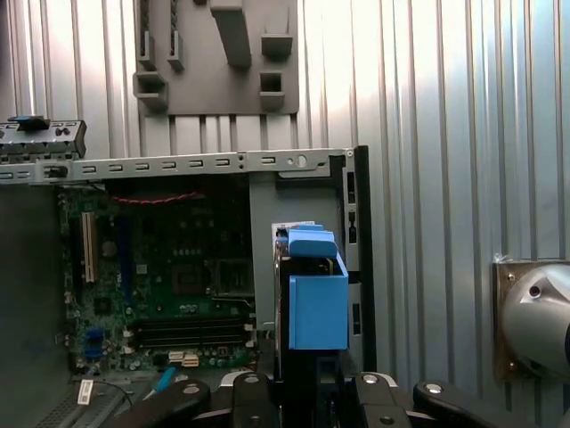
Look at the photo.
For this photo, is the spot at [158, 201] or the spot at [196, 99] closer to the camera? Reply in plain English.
The spot at [158, 201] is nearer the lens.
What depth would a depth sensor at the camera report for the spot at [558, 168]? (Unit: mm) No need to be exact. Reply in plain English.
Around 473 millimeters.
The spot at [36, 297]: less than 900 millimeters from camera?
yes
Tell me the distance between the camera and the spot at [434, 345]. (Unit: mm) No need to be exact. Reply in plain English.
The spot at [434, 345] sits about 474 millimeters away.
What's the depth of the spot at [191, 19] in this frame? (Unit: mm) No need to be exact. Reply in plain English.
450 millimeters or so.
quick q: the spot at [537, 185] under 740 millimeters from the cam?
yes
